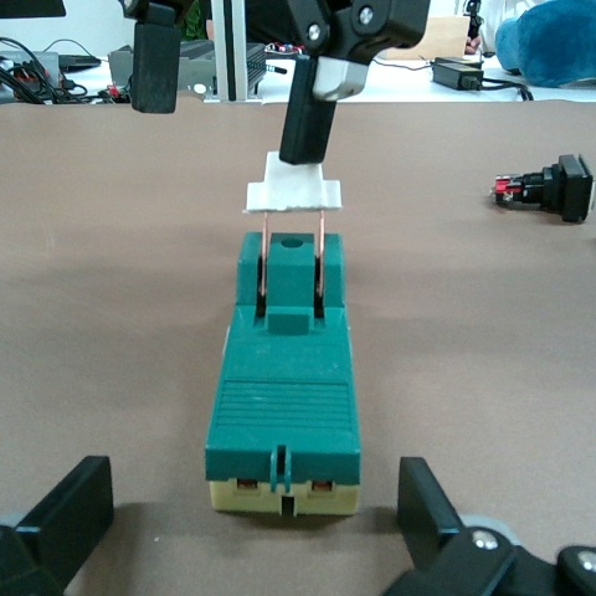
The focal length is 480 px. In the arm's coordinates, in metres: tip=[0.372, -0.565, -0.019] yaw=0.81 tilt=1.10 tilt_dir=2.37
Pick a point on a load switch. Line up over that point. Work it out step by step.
Load switch: at (282, 385)
Going straight down, the gripper lands at: (255, 485)
Error right in the image ≈ 0.009 m
Error up in the image ≈ 0.006 m
Image right, in the arm's axes = (cos(yaw), sin(yaw)) = (cos(0.81), sin(0.81)) = (0.689, 0.724)
Image up, in the arm's axes = (-sin(yaw), cos(yaw)) = (-0.724, 0.689)
Move = error right × image right + error up × image up = 0.009 × (0.689, 0.724) + 0.006 × (-0.724, 0.689) = (0.002, 0.011) m
Goal = tip + move = (0.372, -0.565) + (0.002, 0.011) = (0.374, -0.554) m
Distance to move = √(0.002² + 0.011²) = 0.011 m
Lined up already (within 0.02 m)? 0.011 < 0.02, so yes
